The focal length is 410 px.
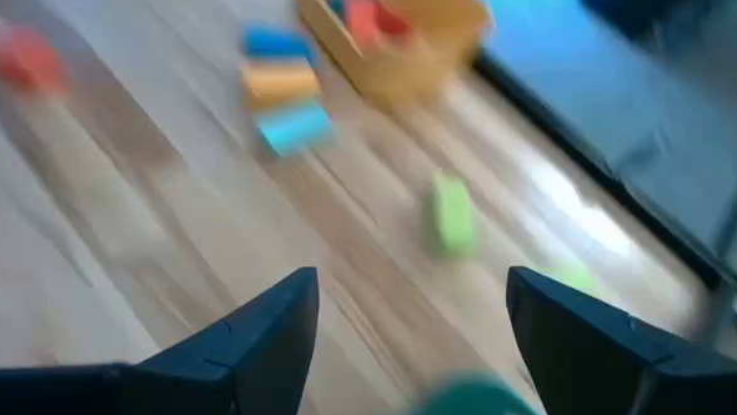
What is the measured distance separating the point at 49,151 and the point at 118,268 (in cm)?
10.9

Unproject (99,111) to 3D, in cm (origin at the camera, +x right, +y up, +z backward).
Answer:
(-21.4, 7.6, -32.9)

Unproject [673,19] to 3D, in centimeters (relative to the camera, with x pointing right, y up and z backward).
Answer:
(191.8, 118.1, -249.4)

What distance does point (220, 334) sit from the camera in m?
0.069

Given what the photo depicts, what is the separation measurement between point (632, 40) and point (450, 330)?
2737 mm

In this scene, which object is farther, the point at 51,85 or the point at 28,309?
the point at 51,85

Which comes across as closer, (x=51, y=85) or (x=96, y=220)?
(x=96, y=220)

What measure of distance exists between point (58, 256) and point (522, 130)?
16.78 inches

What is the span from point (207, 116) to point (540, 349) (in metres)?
0.335

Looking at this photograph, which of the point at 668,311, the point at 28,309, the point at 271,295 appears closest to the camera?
the point at 271,295

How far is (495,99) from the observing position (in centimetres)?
45.6

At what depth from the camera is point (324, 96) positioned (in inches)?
15.58

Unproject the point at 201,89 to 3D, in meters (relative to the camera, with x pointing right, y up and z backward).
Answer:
(-0.147, 0.104, -0.364)

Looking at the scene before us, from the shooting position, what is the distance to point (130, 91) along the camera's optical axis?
345 mm

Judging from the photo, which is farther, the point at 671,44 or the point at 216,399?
the point at 671,44

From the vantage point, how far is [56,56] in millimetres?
344

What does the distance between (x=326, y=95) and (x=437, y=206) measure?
161 millimetres

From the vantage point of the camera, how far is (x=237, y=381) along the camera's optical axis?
0.061 meters

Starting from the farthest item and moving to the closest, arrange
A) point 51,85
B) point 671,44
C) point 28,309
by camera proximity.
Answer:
point 671,44
point 51,85
point 28,309

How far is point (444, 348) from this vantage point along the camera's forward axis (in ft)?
0.985

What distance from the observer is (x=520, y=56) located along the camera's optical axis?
1.970 metres

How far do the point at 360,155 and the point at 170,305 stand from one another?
195 millimetres

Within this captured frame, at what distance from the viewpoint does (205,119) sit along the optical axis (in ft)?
1.146
